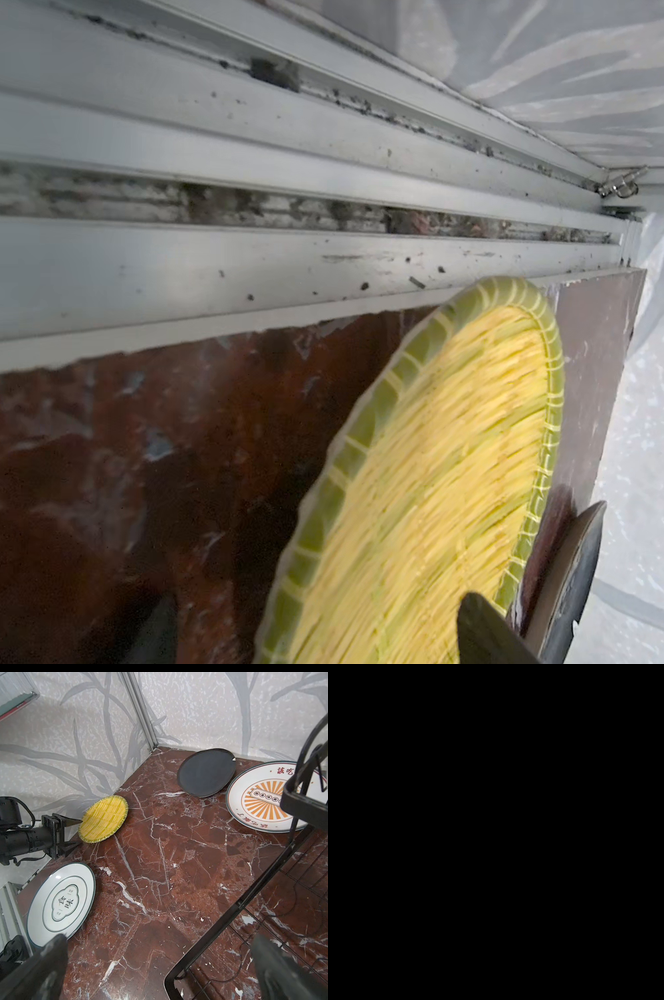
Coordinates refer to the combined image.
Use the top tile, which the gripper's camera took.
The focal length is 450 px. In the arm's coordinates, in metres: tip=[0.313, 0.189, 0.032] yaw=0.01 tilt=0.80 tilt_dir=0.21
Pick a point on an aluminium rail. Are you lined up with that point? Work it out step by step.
Aluminium rail: at (91, 277)
Where the gripper would land if it went straight down: (238, 560)
Error right in the image ~ -0.018 m
Error up in the image ~ 0.065 m
Image right, in the arm's axes = (cos(yaw), sin(yaw)) = (cos(0.01), sin(0.01)) = (1.000, 0.010)
Image up, in the arm's axes = (-sin(yaw), cos(yaw)) = (-0.010, 1.000)
Move = error right * image right + error up * image up = -0.018 * (1.000, 0.010) + 0.065 * (-0.010, 1.000) = (-0.019, 0.065) m
Target = tip + move = (0.313, 0.189) + (-0.019, 0.065) = (0.294, 0.254) m
Length of the move = sqrt((-0.019)**2 + 0.065**2) = 0.068 m
Lined up (within 0.02 m)? 0.068 >= 0.02, so no
